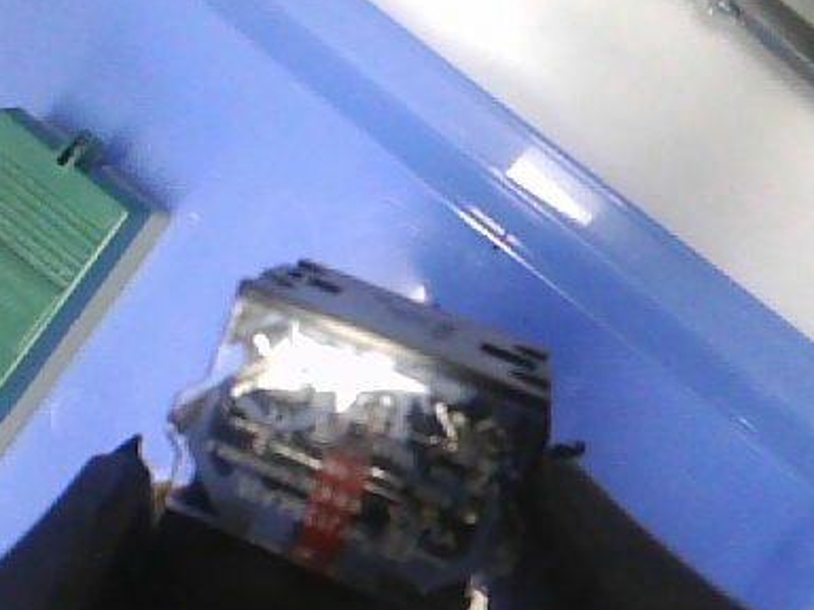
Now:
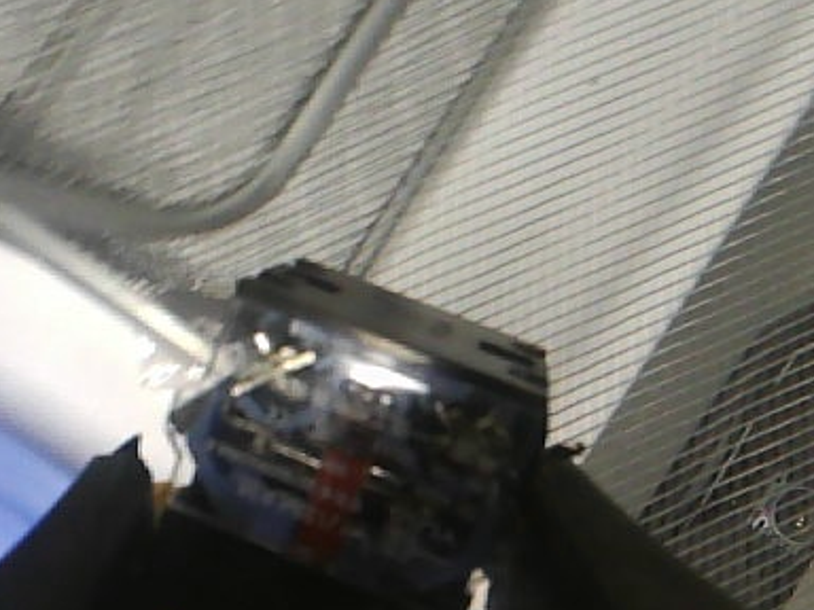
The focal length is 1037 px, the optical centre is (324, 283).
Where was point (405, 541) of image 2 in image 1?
moved
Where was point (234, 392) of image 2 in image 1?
moved
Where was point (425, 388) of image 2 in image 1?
moved
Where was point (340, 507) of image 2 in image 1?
moved
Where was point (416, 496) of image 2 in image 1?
moved
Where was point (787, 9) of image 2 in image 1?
out of view
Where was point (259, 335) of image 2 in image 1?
moved
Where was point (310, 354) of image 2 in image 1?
moved
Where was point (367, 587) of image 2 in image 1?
moved
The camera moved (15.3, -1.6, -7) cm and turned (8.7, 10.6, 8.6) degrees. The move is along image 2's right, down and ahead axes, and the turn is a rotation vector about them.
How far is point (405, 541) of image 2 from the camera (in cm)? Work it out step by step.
Match in image 1: it moved, so can't triangulate
Depth by eye ≈ 10.9 cm
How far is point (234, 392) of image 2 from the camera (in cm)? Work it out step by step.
Match in image 1: it moved, so can't triangulate
Depth by eye ≈ 11.3 cm
